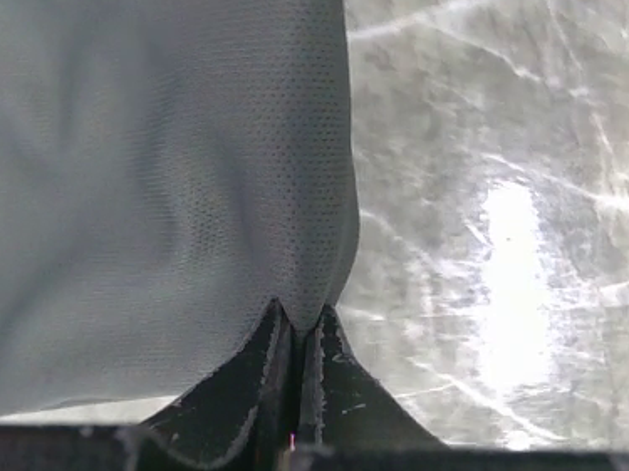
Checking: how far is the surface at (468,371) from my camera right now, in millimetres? 194mm
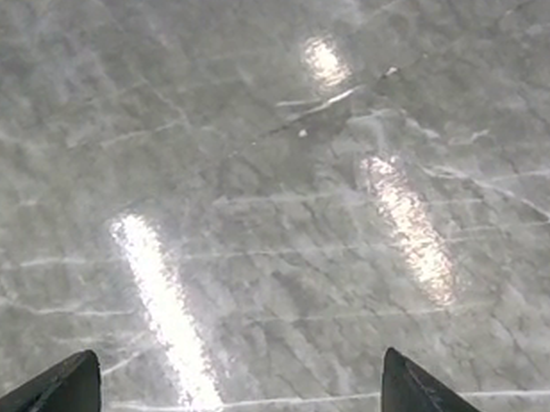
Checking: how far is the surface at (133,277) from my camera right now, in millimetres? 374mm
